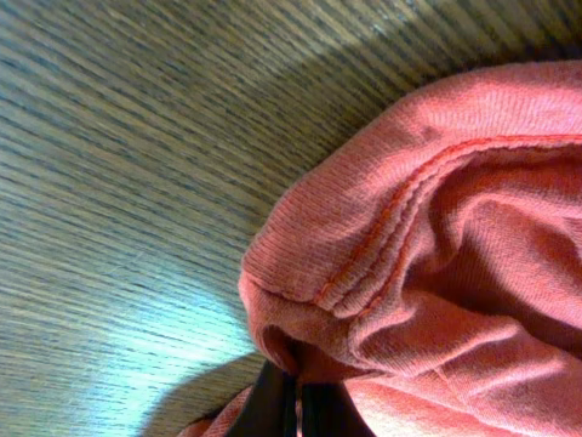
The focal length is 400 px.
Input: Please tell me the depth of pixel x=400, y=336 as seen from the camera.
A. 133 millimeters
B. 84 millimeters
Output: B.
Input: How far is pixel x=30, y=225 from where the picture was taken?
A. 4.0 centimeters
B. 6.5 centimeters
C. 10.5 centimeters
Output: B.
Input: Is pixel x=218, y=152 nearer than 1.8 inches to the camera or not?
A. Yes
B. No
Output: B.
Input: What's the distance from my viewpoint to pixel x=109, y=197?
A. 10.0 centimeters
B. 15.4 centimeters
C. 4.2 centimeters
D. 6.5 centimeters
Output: D.
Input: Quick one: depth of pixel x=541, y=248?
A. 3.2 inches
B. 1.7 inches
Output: A.
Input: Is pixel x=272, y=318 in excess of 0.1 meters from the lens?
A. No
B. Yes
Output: A.
